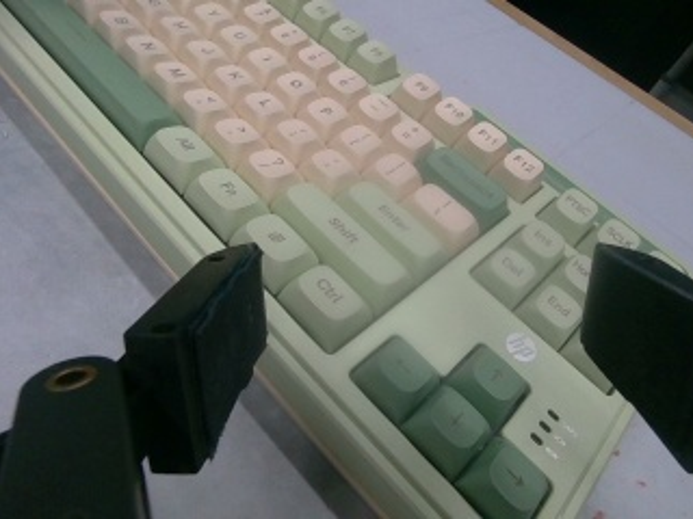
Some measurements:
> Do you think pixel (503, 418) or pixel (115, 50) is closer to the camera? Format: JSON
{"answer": "pixel (503, 418)"}
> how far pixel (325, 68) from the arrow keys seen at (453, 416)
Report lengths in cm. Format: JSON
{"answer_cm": 15.1}
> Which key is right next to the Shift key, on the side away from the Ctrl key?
The Enter key
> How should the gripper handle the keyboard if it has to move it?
Grip it firmly by the edge of its case and avoid pressing or pulling on the keys.
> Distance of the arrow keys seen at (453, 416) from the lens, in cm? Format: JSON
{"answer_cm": 11.8}
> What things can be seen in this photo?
A green and pale pink keyboard on a light grey surface, with two black gripper fingers in front of it.
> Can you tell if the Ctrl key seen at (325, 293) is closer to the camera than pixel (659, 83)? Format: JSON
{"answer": true}
